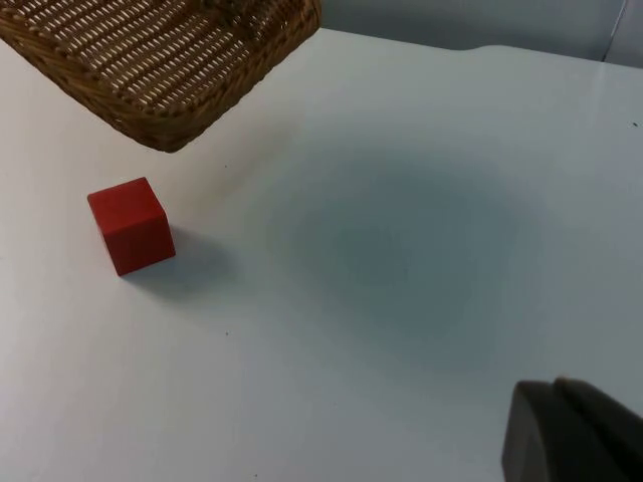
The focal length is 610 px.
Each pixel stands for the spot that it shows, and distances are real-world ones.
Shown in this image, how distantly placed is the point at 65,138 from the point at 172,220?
0.166 meters

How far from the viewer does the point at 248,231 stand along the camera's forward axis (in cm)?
53.3

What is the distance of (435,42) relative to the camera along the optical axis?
2.650ft

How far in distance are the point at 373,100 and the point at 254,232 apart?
23.0cm

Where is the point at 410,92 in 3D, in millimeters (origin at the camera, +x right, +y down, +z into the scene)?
(99, -183, 677)

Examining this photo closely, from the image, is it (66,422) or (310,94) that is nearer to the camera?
(66,422)

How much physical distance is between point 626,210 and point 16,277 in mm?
526

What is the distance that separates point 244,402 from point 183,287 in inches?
4.57

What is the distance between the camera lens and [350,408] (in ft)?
1.389

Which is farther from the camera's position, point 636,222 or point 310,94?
point 310,94

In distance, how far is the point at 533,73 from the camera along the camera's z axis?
706 millimetres

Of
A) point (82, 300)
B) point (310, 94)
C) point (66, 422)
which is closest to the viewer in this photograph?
point (66, 422)

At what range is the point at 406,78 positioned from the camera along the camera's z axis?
695 millimetres

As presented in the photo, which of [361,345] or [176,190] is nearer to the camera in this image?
[361,345]

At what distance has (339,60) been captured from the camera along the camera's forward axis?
2.354 feet

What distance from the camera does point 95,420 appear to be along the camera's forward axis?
41.4cm

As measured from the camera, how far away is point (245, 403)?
424 mm

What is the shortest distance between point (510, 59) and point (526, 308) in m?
0.371

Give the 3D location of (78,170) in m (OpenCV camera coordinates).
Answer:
(-0.228, -0.083, 0.582)

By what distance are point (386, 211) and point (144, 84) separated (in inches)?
9.06

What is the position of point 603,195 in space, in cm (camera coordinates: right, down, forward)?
(26.2, -5.9, 57.2)

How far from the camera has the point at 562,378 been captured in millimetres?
442

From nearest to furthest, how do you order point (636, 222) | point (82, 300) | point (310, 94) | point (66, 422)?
point (66, 422) → point (82, 300) → point (636, 222) → point (310, 94)
